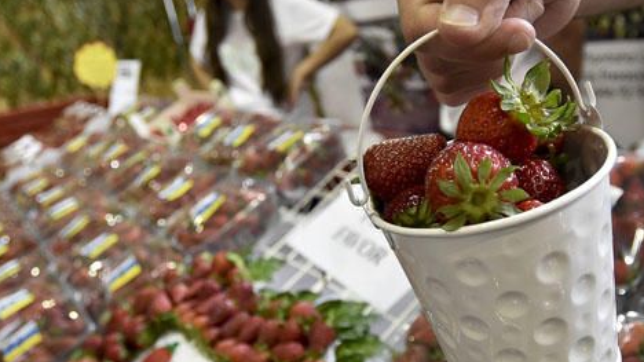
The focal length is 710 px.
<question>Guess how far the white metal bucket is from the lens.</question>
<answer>Around 0.286m</answer>
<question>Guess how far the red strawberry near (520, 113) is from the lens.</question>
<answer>Around 0.288m</answer>
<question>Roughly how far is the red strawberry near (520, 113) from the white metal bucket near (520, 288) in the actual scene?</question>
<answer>Around 0.071m</answer>
